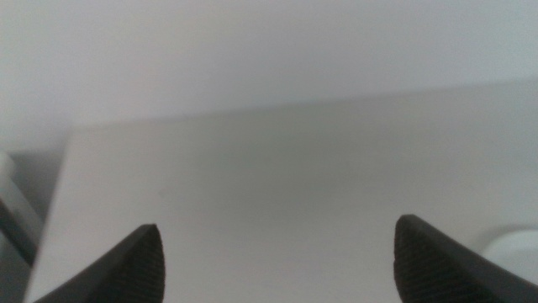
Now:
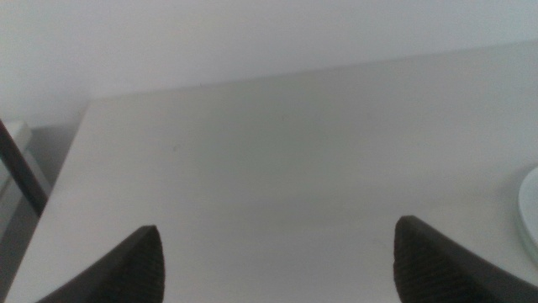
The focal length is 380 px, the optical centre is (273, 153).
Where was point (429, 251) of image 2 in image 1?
on the gripper
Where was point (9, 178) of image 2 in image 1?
out of view
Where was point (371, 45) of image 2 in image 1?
[351, 86]
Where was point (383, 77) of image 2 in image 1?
[361, 117]
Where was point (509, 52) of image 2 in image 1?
[480, 95]
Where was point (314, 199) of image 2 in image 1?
[294, 263]
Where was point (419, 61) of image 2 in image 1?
[395, 101]
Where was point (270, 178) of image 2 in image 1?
[252, 237]
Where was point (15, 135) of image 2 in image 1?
out of view
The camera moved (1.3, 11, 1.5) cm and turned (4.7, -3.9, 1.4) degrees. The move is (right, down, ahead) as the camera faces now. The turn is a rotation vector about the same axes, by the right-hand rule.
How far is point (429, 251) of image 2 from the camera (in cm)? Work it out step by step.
Match in image 1: it moves with the camera, so can't triangulate
Depth ≈ 9.5 cm
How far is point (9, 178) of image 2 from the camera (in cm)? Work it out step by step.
Match in image 1: out of view, so can't triangulate
Depth ≈ 48.1 cm
